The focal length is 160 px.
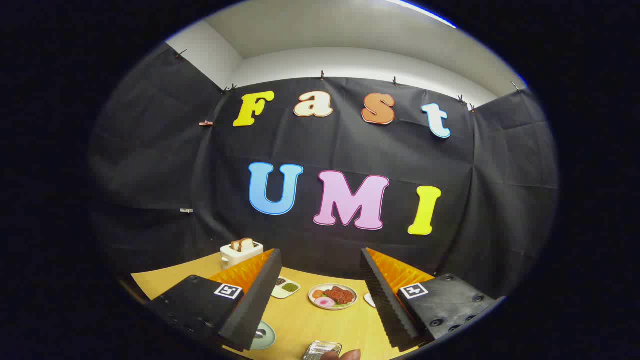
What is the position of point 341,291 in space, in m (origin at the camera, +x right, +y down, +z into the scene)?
(0.076, 0.509, 0.558)

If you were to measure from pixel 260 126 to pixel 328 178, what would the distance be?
1.839ft

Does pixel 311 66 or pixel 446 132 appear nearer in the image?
pixel 446 132

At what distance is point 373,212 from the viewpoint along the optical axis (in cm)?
74.8

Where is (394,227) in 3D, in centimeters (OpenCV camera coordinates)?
(34.6, 22.8, 72.8)

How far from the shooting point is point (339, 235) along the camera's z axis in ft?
2.55

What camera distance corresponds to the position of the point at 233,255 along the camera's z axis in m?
0.56

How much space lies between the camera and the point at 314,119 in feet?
2.66

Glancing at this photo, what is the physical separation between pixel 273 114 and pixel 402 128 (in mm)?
730

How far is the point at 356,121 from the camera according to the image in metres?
0.77

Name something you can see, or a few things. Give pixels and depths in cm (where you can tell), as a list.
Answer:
- table [310, 325]
- square black-and-white coded tag [228, 291]: 5.4 cm

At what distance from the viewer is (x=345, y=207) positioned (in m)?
0.77

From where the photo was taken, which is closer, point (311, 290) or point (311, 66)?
point (311, 290)

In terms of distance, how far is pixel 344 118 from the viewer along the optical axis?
78.1 cm

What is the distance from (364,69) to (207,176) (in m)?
1.37

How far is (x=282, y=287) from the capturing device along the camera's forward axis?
1.867 feet

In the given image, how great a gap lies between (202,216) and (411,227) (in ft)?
4.28

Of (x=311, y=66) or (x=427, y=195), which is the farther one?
(x=311, y=66)
